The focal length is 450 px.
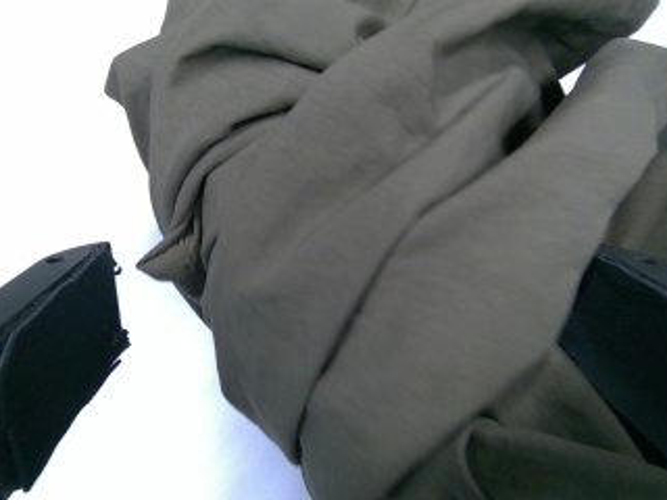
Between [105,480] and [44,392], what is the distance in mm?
115

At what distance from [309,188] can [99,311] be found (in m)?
0.045

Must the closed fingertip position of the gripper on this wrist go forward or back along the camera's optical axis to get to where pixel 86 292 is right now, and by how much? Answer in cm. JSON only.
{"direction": "back", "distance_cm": 3.7}

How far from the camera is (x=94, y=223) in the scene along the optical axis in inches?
7.36

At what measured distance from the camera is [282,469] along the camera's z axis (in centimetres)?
16.2

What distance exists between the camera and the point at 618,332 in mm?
80

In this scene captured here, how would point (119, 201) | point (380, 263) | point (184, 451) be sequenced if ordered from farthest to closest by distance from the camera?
point (119, 201) > point (184, 451) > point (380, 263)

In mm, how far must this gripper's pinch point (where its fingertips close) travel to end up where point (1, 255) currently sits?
157

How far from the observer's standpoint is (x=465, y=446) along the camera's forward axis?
62mm

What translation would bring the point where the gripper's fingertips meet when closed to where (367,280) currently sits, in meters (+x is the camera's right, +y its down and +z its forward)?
(0.002, -0.003, -0.044)

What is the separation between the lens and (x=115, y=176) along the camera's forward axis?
0.639ft

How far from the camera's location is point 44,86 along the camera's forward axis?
20.8 centimetres

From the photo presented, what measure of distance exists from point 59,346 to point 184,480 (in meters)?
0.111

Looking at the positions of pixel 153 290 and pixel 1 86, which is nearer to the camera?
pixel 153 290

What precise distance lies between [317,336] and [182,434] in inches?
4.71

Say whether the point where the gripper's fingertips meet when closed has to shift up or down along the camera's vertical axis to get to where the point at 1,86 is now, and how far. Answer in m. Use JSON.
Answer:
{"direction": "up", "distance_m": 0.086}

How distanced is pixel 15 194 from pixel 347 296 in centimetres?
18.8

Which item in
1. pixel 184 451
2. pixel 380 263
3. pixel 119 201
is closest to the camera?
pixel 380 263

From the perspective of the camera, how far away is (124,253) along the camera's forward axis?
184 mm

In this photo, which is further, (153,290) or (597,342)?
(153,290)

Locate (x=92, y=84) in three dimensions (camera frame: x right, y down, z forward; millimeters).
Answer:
(-115, -79, 209)

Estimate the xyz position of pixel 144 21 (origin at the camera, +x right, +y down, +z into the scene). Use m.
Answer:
(-0.096, -0.116, 0.223)

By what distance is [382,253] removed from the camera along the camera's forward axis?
0.070 meters

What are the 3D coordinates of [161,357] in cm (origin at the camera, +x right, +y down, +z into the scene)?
(-6.7, 4.2, 17.1)

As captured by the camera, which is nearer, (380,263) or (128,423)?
(380,263)

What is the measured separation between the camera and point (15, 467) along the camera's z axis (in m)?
0.061
